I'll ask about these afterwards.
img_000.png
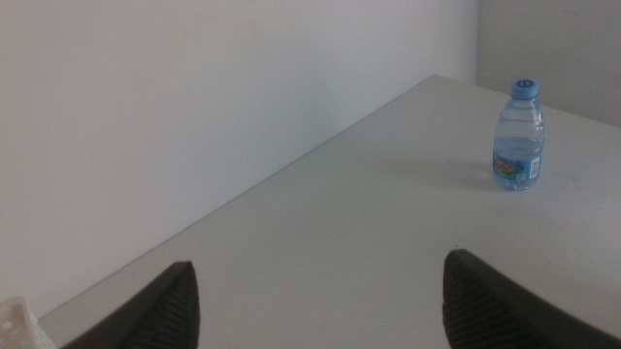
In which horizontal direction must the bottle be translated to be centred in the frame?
left

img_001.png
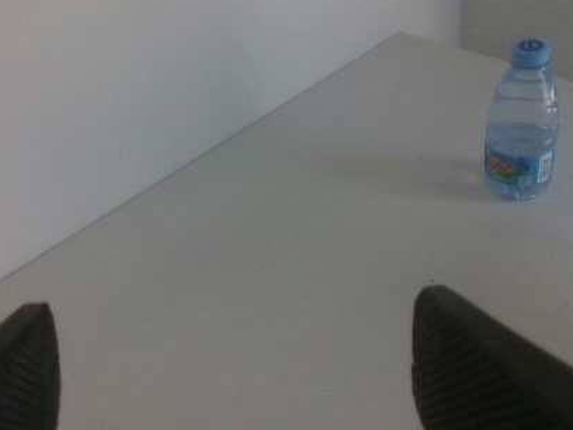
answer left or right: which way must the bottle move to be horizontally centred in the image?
left

